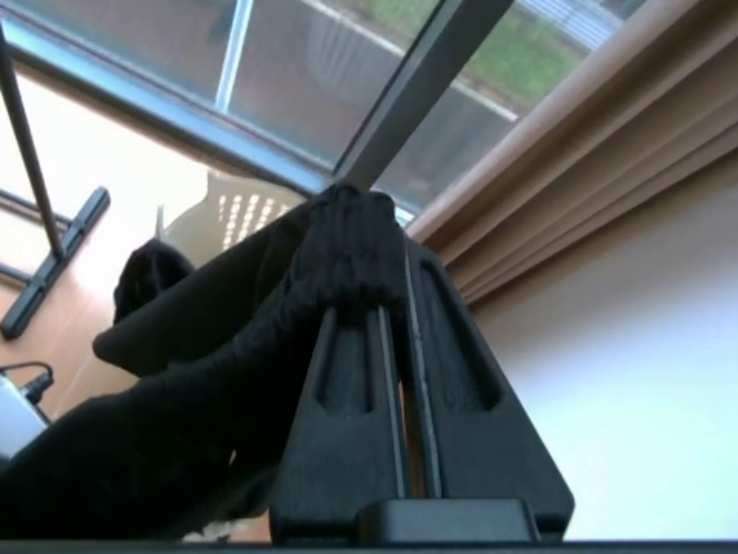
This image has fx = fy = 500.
the spot at pixel (621, 403) depth estimate - 0.818 metres
estimated depth of the spot at pixel (89, 231) - 1.161 metres
direct distance the spot at pixel (63, 348)–the spot at pixel (89, 231) - 0.288 metres
